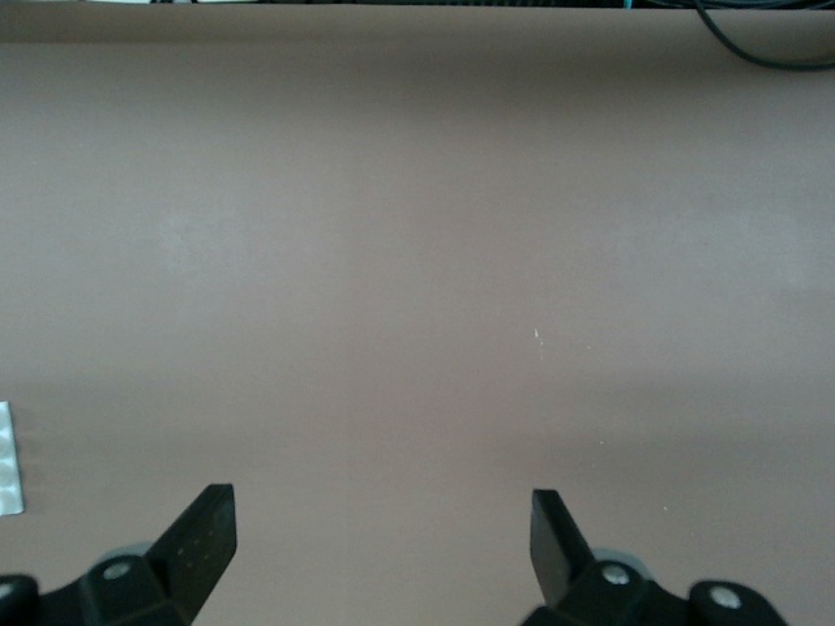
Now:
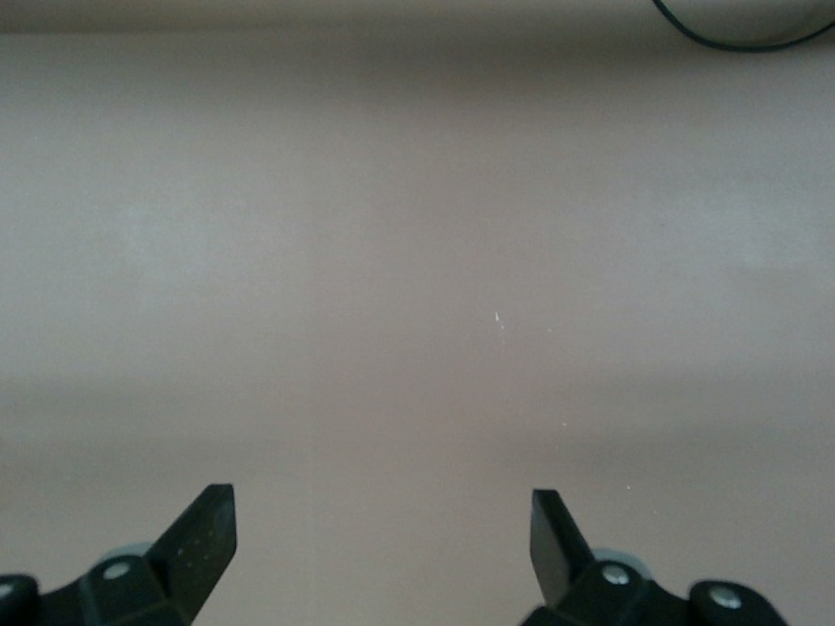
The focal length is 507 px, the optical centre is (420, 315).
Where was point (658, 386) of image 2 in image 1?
[697, 407]
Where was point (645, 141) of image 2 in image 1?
[690, 159]
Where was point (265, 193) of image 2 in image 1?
[306, 204]
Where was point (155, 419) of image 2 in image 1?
[191, 427]
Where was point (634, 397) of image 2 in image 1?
[673, 417]
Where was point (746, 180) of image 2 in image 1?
[793, 200]
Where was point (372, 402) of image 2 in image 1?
[408, 415]
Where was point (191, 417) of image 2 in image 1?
[226, 427]
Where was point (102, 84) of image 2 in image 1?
[148, 93]
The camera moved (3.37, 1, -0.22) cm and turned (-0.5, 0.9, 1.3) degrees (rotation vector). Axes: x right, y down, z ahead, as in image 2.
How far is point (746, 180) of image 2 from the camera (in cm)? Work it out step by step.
In image 1: (793, 200)
Lens distortion: small
With the camera's turn undone = (793, 200) rotated by (0.5, -0.9, -1.3) degrees = (779, 188)
Shift in x = 779 - 746 = 33 px
Pixels from centre = 779 - 420 = 359 px
Depth = (focal length * move right - pixels from centre * move ahead) / shift = (507 * 3.37 - 359 * (-0.22)) / 33 = (1708.59 - (-78.98)) / 33 = 1787.57 / 33 = 54.2 cm
